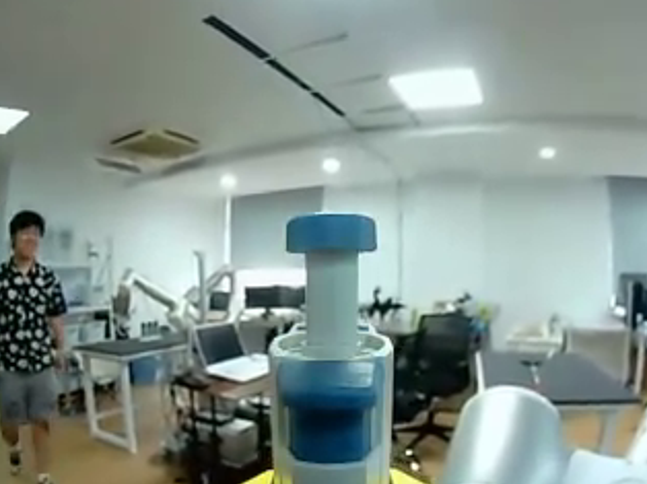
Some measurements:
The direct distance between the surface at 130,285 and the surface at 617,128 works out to 3.98m.
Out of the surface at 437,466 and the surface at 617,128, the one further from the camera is the surface at 617,128.
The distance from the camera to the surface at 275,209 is 6.21m.
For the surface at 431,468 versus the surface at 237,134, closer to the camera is the surface at 431,468.
